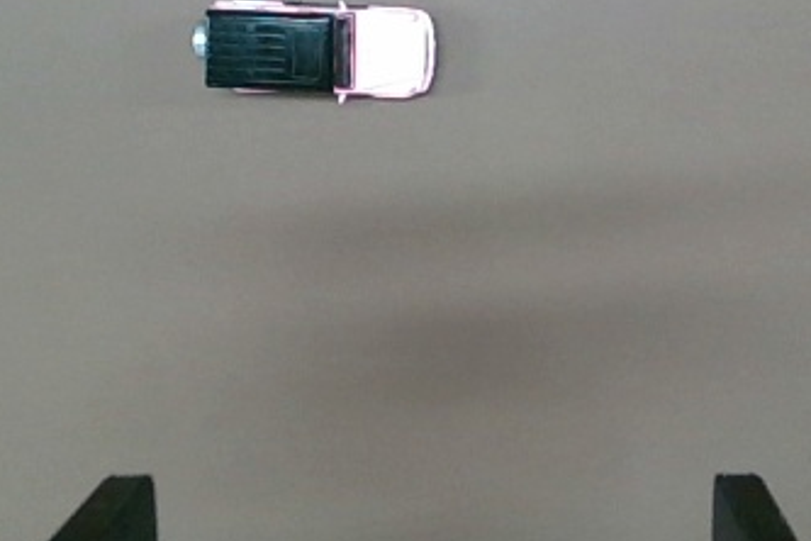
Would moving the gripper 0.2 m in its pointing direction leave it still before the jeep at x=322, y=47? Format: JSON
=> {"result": true}
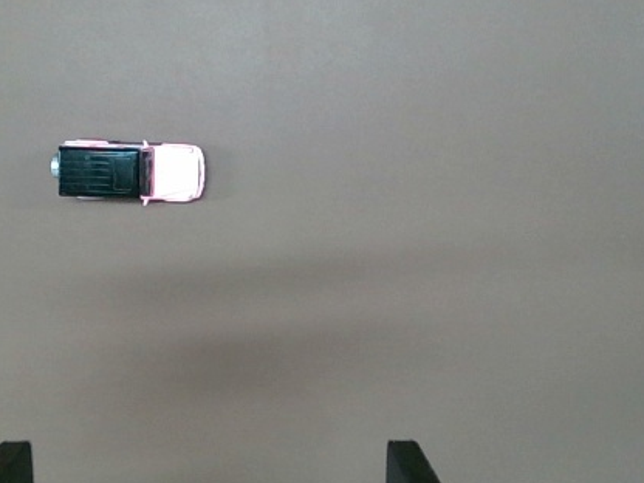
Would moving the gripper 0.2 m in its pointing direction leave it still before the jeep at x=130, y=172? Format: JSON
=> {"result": true}
